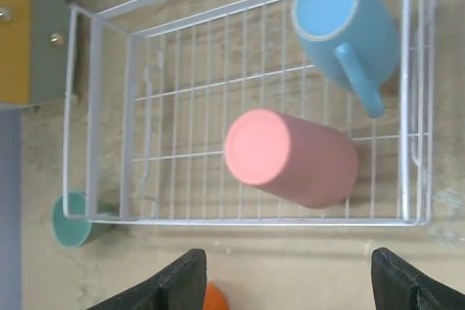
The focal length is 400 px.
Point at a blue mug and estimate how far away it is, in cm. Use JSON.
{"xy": [343, 23], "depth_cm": 30.1}
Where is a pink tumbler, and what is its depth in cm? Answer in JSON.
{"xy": [299, 160], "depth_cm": 31.6}
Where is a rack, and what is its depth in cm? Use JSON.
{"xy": [169, 83], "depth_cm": 57.7}
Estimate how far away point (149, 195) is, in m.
0.59
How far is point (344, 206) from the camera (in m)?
0.46
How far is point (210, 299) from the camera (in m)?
0.50
